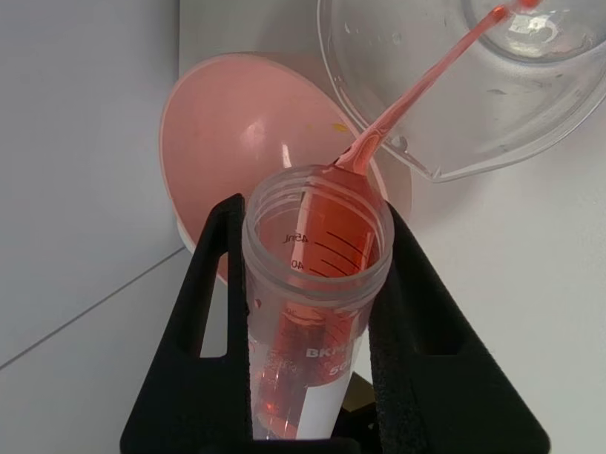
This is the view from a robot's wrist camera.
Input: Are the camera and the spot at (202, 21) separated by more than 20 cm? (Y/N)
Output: Y
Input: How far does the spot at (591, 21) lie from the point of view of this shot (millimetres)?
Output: about 198 mm
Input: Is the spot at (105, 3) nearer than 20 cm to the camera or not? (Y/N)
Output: N
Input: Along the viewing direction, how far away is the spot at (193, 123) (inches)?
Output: about 10.7 in
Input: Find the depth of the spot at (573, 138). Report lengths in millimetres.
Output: about 224 mm
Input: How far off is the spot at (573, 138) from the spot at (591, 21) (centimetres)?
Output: about 4.9 cm
